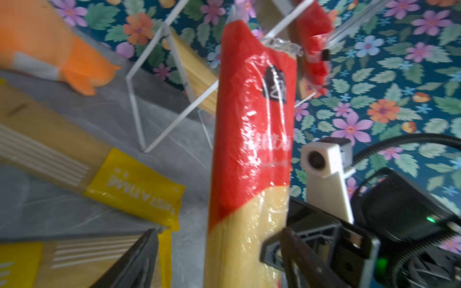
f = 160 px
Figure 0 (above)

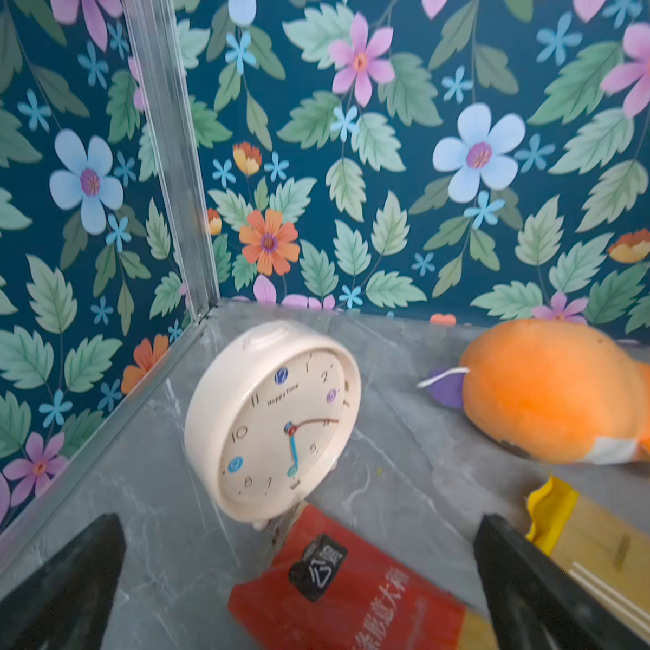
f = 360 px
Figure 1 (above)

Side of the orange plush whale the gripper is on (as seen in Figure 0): right
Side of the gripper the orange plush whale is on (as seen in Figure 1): right
